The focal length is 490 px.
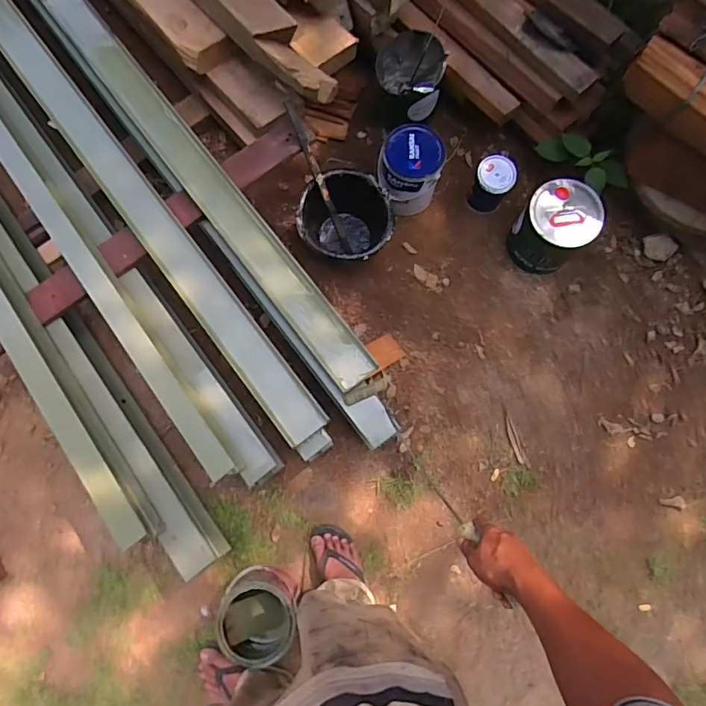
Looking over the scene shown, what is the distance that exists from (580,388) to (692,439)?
0.324 metres

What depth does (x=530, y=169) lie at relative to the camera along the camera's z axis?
4.781ft

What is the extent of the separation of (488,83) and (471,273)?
528mm

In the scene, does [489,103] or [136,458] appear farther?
[489,103]

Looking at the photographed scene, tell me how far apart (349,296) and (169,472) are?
658 millimetres

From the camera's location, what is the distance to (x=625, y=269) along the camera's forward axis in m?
1.412

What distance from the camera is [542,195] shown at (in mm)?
1271

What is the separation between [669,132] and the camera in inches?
46.98

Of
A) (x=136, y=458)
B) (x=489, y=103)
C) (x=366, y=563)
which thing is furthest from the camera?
(x=489, y=103)

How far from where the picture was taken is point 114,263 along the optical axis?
3.881ft

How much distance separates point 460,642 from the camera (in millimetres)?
1224

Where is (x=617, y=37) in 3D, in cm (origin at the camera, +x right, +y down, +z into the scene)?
(70.5, -84.1, 131.9)

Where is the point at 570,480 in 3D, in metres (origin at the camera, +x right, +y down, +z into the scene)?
(0.571, 0.336, 1.298)

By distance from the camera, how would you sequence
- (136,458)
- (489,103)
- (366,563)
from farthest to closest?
(489,103) → (366,563) → (136,458)

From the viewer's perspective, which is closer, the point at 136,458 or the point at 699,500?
the point at 136,458

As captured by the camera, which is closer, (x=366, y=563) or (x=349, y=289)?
(x=366, y=563)

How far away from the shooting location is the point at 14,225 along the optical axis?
1.321 metres

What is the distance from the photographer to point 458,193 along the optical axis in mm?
1470

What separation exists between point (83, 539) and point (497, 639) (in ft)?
3.467

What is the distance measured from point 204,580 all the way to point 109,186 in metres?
0.978

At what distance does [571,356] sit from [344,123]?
0.958 metres

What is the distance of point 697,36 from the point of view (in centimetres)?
107.9

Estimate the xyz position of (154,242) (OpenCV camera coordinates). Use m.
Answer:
(-0.450, -0.251, 1.121)
